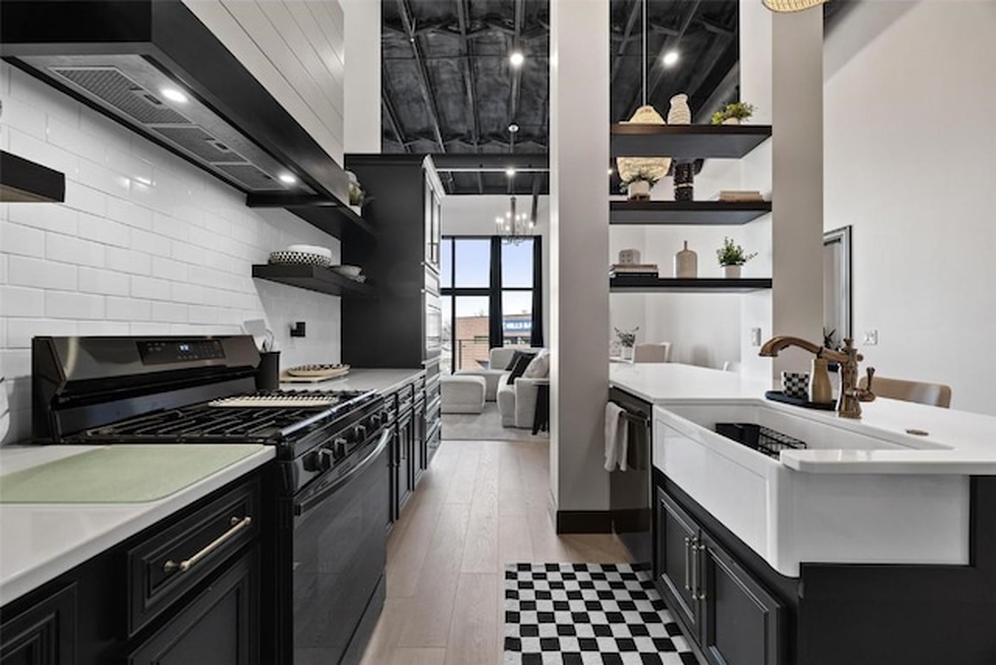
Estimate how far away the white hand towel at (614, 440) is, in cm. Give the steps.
Opposite edges: (613, 402), (612, 471)
Actual size ≈ 37.0 cm
Size in the image = sqrt((613 - 612)^2 + (471 - 402)^2) = 69 px
Focal length ≈ 460 px
Distance = focal length * actual size / size in the image = 460 * 37.0 / 69 = 246.7 cm
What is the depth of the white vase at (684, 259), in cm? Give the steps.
Opposite edges: (686, 239), (686, 278)
Actual size ≈ 24.8 cm
Size in the image = 278 - 239 = 39 px
Distance = focal length * actual size / size in the image = 460 * 24.8 / 39 = 292.5 cm
